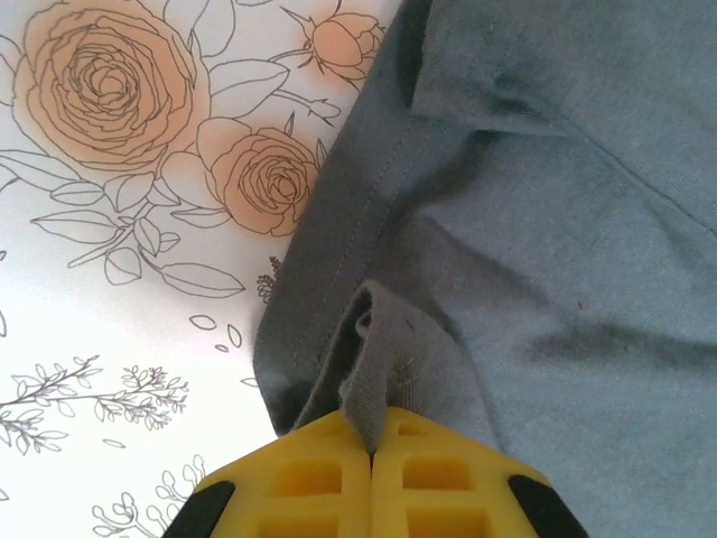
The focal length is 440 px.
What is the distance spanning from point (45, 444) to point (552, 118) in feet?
0.52

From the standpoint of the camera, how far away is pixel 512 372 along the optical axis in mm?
132

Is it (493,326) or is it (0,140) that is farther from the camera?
(493,326)

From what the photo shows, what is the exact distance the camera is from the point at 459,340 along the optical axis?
0.414 ft

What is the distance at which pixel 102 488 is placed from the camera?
0.12 meters

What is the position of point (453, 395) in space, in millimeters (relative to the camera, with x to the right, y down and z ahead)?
(25, 35, 121)

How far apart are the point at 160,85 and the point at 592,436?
0.549 feet

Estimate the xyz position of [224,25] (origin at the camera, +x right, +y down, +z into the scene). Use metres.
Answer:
(-0.033, -0.058, 0.102)

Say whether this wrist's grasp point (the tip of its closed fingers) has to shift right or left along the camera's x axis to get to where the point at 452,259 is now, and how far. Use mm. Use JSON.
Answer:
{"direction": "right", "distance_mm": 23}

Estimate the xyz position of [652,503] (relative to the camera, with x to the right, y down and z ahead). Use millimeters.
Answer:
(108, 87, 161)

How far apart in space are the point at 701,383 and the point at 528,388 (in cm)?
6.7

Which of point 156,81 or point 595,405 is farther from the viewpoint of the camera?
point 595,405

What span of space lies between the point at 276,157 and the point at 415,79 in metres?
0.04

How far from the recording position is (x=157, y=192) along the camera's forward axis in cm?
10.6

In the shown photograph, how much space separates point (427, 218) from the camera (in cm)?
11.9

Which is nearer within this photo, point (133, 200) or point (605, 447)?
point (133, 200)

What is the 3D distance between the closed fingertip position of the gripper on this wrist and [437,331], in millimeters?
37

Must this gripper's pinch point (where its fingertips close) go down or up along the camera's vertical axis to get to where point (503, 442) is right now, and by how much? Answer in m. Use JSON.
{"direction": "down", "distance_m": 0.022}

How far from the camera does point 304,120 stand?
0.362 feet

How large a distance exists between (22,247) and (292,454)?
8.2 centimetres

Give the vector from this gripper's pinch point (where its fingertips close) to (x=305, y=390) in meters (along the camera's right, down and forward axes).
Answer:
(-0.018, -0.001, 0.028)

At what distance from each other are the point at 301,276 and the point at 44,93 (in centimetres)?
7.2

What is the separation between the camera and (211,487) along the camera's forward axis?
0.06 metres

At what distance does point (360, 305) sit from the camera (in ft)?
0.36

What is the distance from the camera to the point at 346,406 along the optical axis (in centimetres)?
7.9

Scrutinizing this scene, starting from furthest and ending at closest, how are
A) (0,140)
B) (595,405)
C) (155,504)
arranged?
(595,405) → (155,504) → (0,140)

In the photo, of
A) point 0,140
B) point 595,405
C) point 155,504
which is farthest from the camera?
point 595,405
